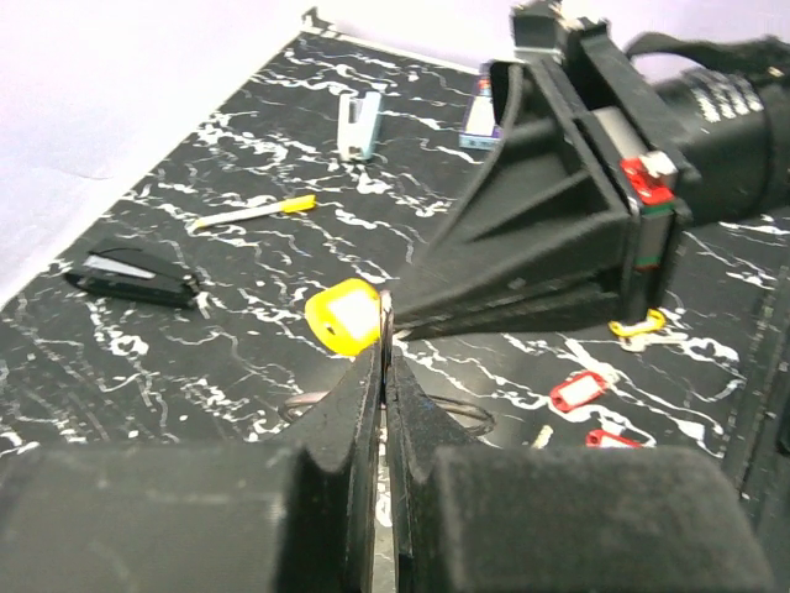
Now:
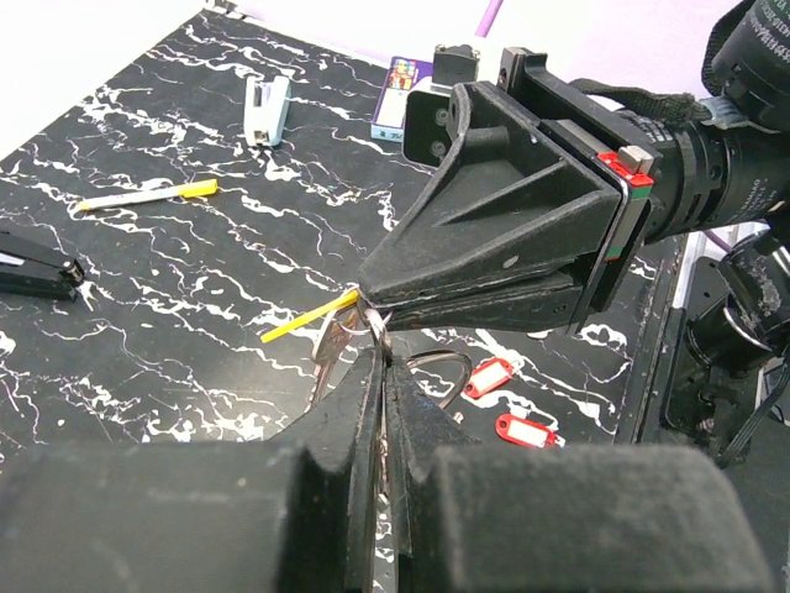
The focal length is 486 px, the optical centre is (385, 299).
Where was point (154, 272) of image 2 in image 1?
[259, 283]
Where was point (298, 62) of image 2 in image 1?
[389, 75]
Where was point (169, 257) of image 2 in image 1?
[272, 269]
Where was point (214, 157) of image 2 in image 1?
[311, 173]
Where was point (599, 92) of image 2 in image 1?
moved
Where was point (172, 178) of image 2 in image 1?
[274, 195]
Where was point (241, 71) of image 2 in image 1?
[336, 88]
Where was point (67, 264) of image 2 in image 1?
[187, 278]
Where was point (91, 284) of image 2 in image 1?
[207, 295]
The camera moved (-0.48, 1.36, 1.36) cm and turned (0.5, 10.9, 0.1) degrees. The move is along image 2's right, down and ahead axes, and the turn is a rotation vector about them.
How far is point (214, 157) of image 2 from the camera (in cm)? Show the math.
In image 1: (311, 173)
Lens distortion: small
Corrected for the turn = (311, 173) rotated by (-0.5, -10.9, -0.1) degrees = (212, 172)
Parallax in y = 172 - 157 = 15 px
Pixels from centre = 172 - 299 = -127 px
Depth = (focal length * move down - pixels from centre * move ahead) / parallax = (486 * 1.36 - (-127) * 1.36) / 15 = (660.96 - (-172.72)) / 15 = 833.68 / 15 = 55.6 cm
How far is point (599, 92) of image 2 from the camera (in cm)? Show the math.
In image 1: it moved, so can't triangulate
Estimated depth ~ 19.2 cm
